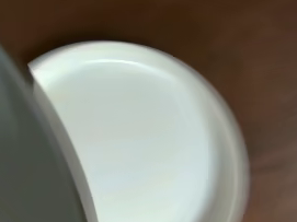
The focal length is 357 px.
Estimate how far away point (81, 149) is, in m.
0.272
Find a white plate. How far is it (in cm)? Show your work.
Position in the image: (148, 160)
Edge pixels: (86, 179), (235, 120)
Size in pixels = sqrt((235 - 86)^2 + (179 - 120)^2) = 160 px
Actual size ≈ 11.7 cm
Distance from the camera = focal length * actual size / size in pixels = 357 * 11.7 / 160 = 26.1 cm
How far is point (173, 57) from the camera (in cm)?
24.8
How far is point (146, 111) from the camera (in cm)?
25.5
